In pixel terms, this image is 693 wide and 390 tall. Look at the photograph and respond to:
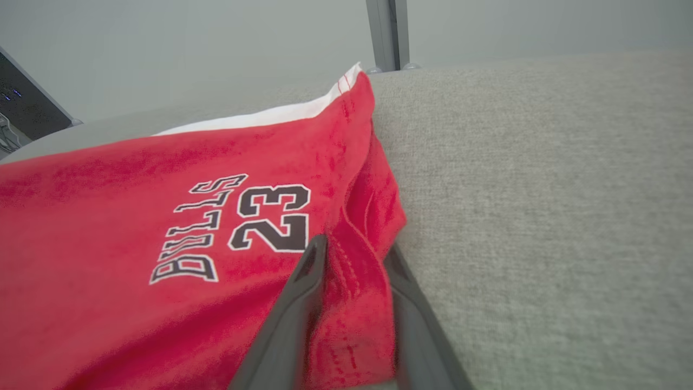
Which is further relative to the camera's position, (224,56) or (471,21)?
(224,56)

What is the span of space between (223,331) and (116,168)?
5.09 inches

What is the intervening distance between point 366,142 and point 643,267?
0.331 ft

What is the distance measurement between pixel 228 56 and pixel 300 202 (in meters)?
0.613

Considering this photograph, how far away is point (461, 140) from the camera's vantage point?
0.430ft

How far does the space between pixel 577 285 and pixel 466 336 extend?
0.121ft

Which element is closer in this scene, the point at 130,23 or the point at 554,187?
the point at 554,187

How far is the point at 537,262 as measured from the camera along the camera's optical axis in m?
0.084

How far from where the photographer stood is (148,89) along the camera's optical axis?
68.6cm

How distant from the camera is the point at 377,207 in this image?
0.100 metres

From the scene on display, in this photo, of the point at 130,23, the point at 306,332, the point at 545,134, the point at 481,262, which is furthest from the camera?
the point at 130,23

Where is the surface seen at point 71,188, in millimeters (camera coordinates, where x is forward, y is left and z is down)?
(148, 157, -16)

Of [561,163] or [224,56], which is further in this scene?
[224,56]

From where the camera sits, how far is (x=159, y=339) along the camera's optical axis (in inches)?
3.25

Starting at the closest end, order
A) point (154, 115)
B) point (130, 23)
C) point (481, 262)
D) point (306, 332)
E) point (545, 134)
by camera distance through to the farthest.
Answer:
point (306, 332) < point (481, 262) < point (545, 134) < point (154, 115) < point (130, 23)

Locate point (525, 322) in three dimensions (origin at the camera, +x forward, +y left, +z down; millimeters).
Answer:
(74, -51, 30)

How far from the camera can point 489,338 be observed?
74mm

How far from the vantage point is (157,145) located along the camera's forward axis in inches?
5.94

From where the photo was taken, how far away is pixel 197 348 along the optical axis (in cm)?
8.1

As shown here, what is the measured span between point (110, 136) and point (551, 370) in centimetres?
38.9

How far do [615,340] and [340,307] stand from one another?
73mm

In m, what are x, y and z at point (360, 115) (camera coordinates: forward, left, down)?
(0.129, -0.007, -0.049)

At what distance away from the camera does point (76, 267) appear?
11.1 centimetres
